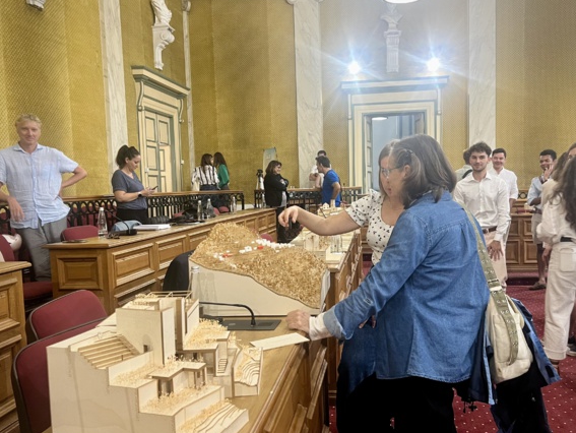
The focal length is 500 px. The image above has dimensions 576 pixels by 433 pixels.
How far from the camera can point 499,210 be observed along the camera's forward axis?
4.36 m

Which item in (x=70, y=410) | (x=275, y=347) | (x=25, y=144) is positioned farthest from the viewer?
(x=25, y=144)

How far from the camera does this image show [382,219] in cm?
264

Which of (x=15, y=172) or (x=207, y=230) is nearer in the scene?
(x=15, y=172)

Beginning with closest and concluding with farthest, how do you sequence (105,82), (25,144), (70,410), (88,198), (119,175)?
(70,410) → (25,144) → (119,175) → (88,198) → (105,82)

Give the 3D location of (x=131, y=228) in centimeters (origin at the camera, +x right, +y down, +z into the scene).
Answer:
(-133, 10, 431)

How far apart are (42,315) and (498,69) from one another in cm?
1110

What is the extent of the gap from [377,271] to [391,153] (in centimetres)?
48

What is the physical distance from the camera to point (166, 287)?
236 centimetres

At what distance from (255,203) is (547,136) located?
253 inches

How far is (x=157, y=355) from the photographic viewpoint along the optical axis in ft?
3.34

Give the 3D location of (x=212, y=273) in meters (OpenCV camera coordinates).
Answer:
(-0.27, 0.21, 1.83)

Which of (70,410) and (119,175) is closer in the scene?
(70,410)

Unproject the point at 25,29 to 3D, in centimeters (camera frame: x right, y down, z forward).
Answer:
(-345, -246, 683)

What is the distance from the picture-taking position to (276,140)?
1179 centimetres

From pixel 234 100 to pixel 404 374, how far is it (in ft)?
36.0

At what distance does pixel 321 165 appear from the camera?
6.96 m

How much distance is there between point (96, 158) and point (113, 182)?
11.2 ft

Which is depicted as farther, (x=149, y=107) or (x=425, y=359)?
(x=149, y=107)

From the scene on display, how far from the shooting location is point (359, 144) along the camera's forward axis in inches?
456

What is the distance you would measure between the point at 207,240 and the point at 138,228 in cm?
286

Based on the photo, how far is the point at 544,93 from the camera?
10.6m

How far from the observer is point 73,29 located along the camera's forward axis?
7672mm
